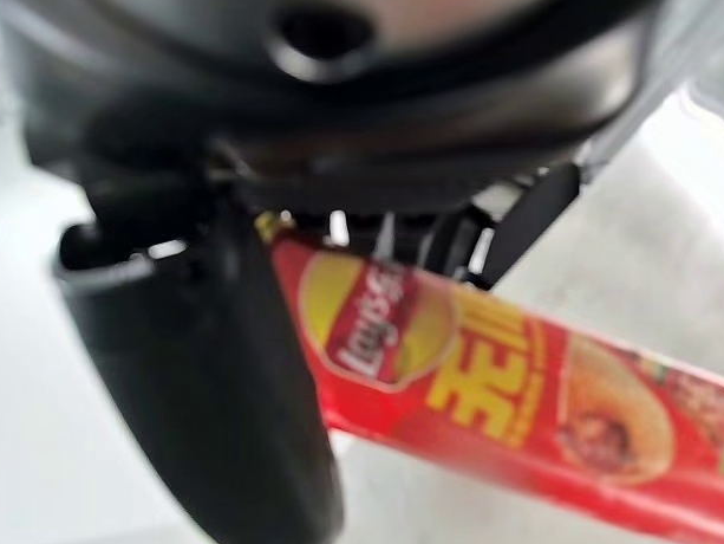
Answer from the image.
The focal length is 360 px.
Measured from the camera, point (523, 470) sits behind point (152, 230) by 1.2 in.
